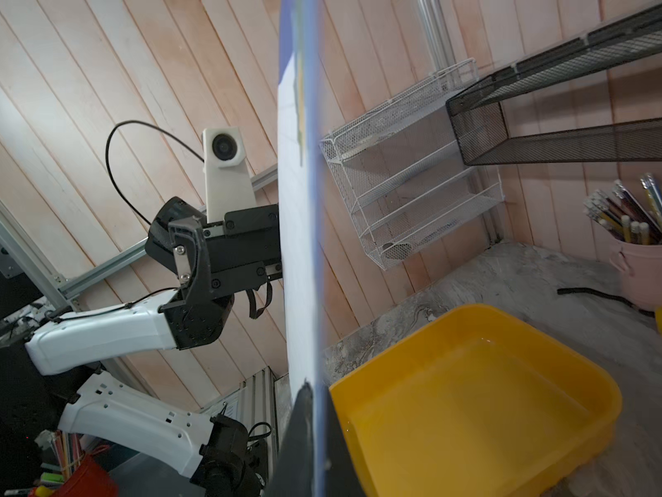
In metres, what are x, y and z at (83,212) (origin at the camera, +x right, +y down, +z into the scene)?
(-0.527, -0.071, 0.558)

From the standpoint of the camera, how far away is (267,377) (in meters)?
0.726

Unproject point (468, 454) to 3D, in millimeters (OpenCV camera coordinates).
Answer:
(183, 258, 389)

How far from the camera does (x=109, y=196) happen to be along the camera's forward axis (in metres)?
0.564

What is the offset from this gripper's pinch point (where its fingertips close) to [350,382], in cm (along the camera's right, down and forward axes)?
(3.7, 17.0, 39.9)

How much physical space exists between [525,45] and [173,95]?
68.1 cm

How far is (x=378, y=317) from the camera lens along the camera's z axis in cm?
74.2

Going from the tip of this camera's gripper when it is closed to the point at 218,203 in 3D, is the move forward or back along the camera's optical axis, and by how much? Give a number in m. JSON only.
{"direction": "forward", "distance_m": 0.122}

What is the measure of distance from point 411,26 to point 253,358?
84.6 centimetres

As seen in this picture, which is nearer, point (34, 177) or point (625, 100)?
point (625, 100)

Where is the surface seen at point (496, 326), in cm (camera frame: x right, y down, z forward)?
(28.7, 12.6, 50.3)

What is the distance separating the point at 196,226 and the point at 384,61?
0.615 meters

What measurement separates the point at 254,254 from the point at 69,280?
0.604 m

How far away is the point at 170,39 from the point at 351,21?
1.242 ft

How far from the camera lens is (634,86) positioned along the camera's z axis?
423 mm

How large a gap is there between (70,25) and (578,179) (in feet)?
3.305

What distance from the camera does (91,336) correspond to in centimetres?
30.5

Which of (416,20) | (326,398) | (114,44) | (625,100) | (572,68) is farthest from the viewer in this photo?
(416,20)

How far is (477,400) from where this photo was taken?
444 millimetres

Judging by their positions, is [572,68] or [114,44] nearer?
[572,68]

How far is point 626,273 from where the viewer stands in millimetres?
466

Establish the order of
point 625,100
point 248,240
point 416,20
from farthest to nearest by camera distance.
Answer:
1. point 416,20
2. point 625,100
3. point 248,240

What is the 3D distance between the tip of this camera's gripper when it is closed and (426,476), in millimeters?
399

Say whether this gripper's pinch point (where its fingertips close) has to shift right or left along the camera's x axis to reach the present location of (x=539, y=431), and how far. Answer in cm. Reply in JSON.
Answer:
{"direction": "right", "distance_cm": 27.4}

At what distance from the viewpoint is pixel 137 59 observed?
0.532m

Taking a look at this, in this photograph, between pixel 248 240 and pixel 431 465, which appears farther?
pixel 431 465

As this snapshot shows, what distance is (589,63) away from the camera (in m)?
0.368
